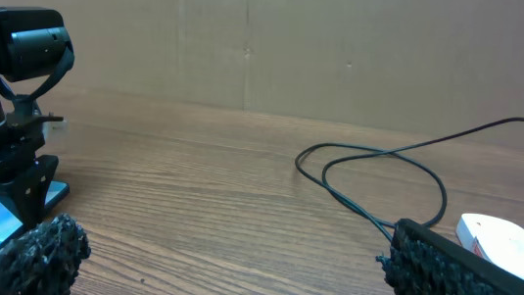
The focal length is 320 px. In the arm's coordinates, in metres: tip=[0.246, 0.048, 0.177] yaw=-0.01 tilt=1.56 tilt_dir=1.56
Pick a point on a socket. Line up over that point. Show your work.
Socket: pixel (506, 237)
Spot straight below the gripper: below the image
Offset right in the image: about 0.268 m
Offset up in the image: about 0.161 m
Image right, in the arm's axes = (cos(yaw), sin(yaw)) = (cos(-0.01), sin(-0.01)) = (1.000, -0.010)
Image up, in the arm's axes = (-sin(yaw), cos(yaw)) = (0.010, 1.000)
Move = offset right * image right + offset up * image up = 0.268 * (1.000, -0.010) + 0.161 * (0.010, 1.000) = (0.270, 0.158) m
Goal = tip + move = (0.246, 0.048) + (0.270, 0.158) = (0.516, 0.206) m
Length of the move = sqrt(0.270^2 + 0.158^2) = 0.313 m
Lined up to begin with (within 0.02 m)? 0.313 >= 0.02, so no
